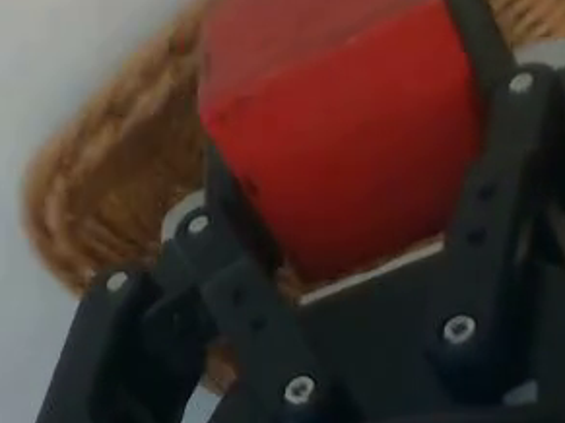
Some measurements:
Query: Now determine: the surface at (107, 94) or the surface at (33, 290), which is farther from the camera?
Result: The surface at (33, 290)
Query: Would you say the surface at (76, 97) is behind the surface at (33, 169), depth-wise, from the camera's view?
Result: Yes
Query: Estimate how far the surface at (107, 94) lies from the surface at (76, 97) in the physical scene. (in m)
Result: Approx. 0.073 meters
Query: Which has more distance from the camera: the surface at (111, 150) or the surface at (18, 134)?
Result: The surface at (18, 134)
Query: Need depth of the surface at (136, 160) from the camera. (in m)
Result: Approx. 0.349 meters
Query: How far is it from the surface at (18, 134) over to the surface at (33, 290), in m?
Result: Approx. 0.064 meters
